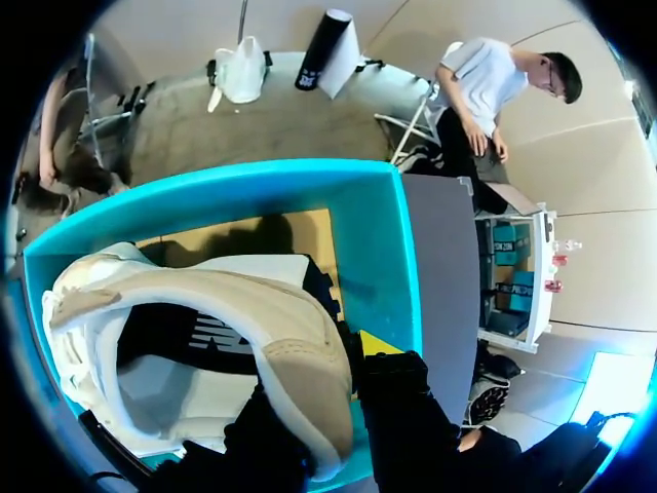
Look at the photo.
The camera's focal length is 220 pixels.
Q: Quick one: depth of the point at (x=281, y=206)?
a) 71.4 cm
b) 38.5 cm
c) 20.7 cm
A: c)
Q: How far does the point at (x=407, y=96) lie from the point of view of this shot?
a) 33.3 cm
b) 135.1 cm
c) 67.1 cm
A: b)
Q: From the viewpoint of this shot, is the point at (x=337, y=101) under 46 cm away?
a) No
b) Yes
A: a)
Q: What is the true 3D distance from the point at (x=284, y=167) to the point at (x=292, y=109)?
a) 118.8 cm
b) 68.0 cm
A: a)
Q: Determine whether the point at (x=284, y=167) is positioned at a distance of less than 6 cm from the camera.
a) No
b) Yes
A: a)
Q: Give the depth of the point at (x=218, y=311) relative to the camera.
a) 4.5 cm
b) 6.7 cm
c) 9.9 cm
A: b)
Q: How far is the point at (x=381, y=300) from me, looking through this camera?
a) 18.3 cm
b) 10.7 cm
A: a)
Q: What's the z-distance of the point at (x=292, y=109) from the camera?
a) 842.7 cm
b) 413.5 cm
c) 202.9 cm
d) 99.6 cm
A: d)
